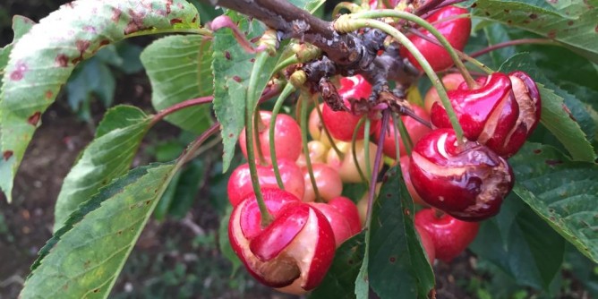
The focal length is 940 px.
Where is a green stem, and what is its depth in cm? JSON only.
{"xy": [251, 135], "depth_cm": 21.9}
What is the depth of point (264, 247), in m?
0.233
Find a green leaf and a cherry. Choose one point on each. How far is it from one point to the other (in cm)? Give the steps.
Green leaf: pixel (232, 82), depth ≈ 20.9 cm
Cherry: pixel (495, 111), depth ≈ 22.7 cm
Gap across the image ≈ 6.3 cm
Depth gap = 22.7 - 20.9 = 1.8 cm
Total distance = √(gap across the image² + depth gap²) = √(6.3² + 1.8²) = 6.6 cm
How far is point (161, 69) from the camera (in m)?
0.318
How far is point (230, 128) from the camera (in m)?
0.209
